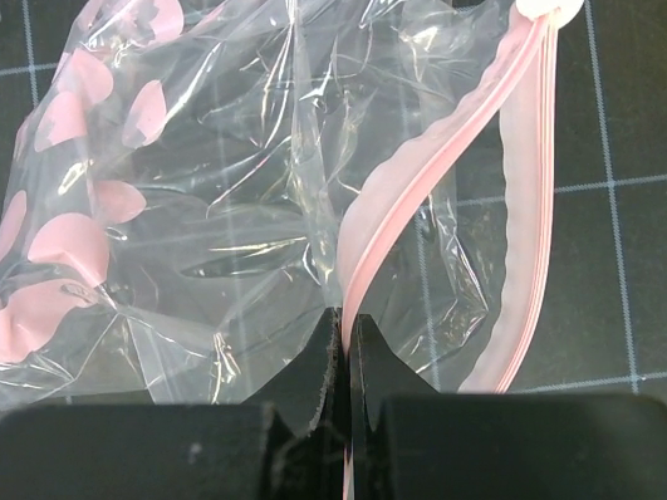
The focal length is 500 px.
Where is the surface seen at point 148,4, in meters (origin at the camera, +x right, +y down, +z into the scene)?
(-0.096, -0.128, 0.265)

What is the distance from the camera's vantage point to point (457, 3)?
27.2 cm

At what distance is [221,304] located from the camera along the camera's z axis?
0.273 metres

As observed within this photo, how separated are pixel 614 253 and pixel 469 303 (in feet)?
0.279

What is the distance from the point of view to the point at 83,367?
0.272 metres

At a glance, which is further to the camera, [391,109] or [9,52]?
[9,52]

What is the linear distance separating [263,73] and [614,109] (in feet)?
0.635

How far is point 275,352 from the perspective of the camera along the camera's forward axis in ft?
0.890

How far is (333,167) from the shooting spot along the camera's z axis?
0.869ft

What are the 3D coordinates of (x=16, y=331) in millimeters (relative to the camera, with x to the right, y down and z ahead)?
(-165, 42, 263)

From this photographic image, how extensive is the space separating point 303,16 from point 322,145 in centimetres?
6.9

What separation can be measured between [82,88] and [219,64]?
0.072 metres

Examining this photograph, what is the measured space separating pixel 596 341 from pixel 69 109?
306mm

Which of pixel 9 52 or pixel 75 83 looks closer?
pixel 75 83

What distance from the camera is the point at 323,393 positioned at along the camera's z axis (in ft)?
0.288

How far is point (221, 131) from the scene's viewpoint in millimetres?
271

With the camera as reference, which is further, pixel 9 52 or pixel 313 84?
pixel 9 52

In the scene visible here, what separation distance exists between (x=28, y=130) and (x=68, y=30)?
62 mm

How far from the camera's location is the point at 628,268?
26.1 cm

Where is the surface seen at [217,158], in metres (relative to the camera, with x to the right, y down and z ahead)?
(-0.062, -0.049, 0.271)

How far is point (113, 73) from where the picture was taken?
0.267 meters
